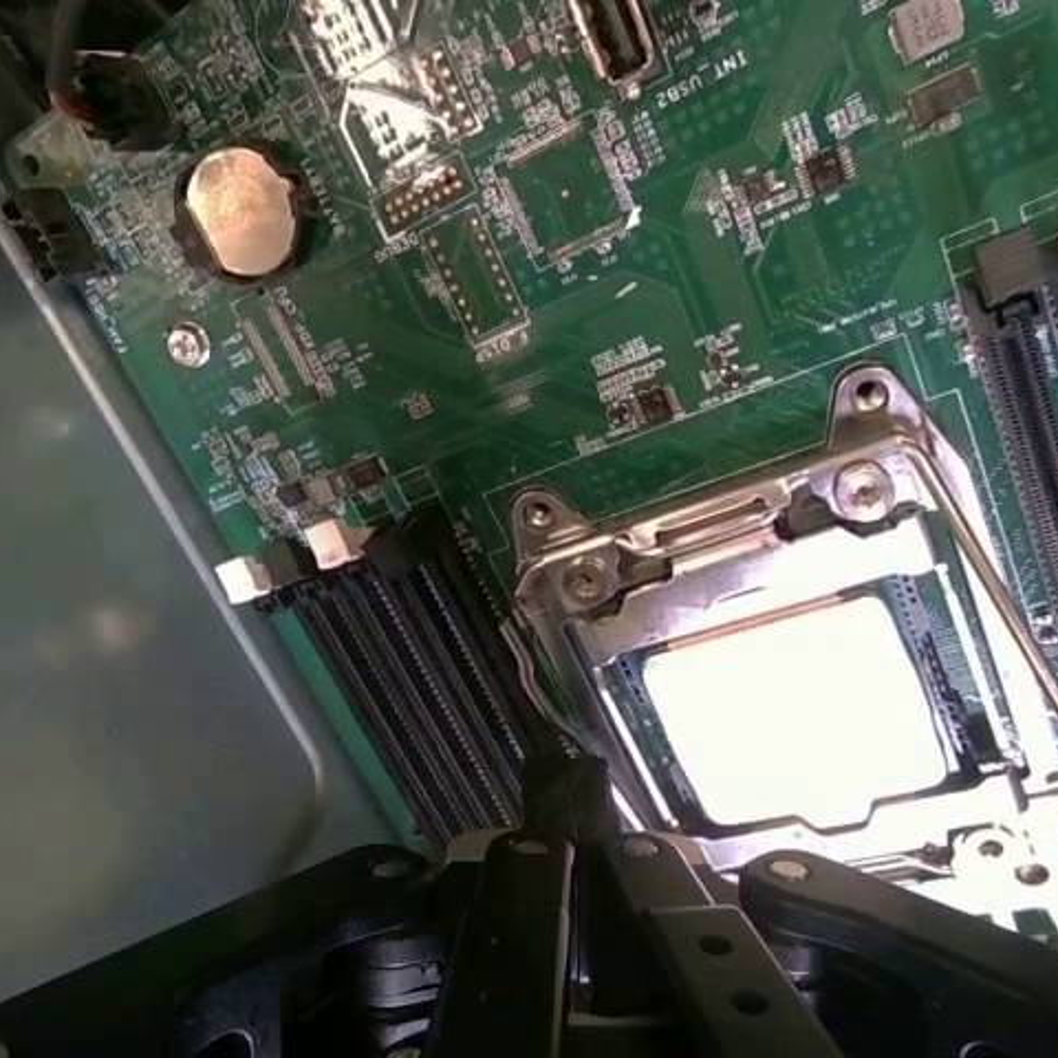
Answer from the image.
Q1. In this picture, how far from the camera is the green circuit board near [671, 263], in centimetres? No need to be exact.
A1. Approximately 13 centimetres.

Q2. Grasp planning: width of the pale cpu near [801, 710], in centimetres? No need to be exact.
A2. Approximately 4 centimetres.

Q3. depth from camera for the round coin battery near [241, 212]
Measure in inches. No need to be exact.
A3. Approximately 5 inches.

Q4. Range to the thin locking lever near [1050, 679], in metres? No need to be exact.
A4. Approximately 0.11 metres.

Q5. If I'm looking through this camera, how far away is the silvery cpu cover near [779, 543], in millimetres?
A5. Approximately 135 millimetres.

